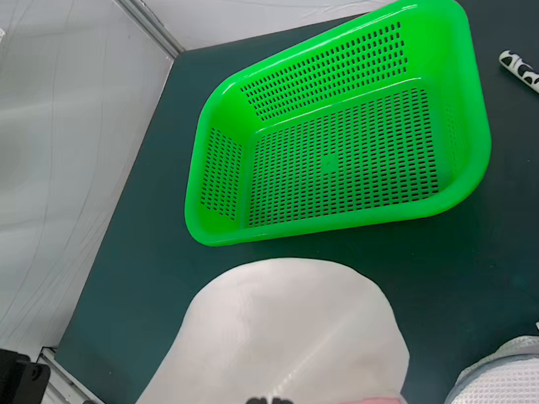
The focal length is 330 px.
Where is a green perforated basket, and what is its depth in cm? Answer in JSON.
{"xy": [342, 135], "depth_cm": 50.1}
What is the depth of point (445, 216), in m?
0.395
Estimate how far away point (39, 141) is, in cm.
66.0
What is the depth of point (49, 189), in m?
0.685
